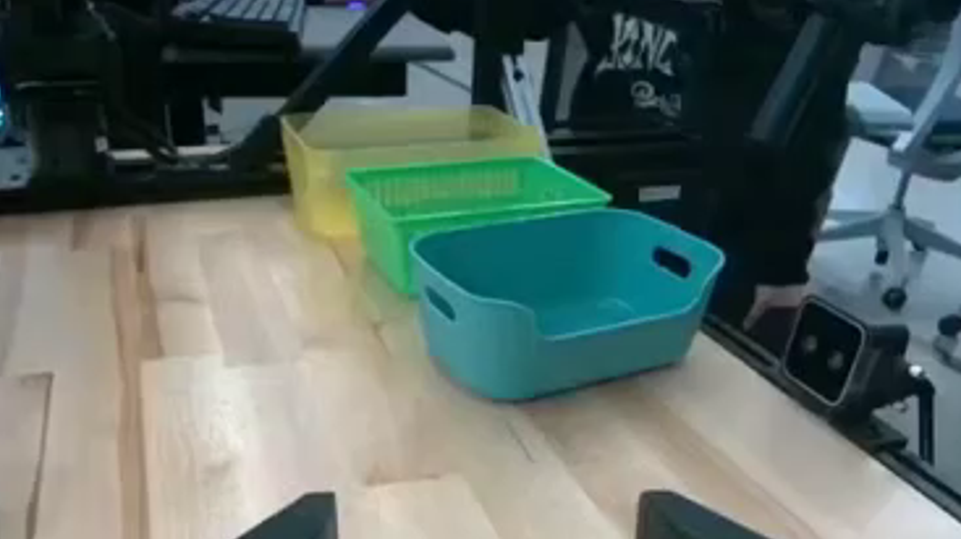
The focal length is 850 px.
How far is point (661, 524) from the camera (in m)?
0.098
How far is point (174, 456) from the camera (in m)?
0.376
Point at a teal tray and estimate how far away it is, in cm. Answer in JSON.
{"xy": [561, 296], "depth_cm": 50.4}
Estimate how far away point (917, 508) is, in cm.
35.2
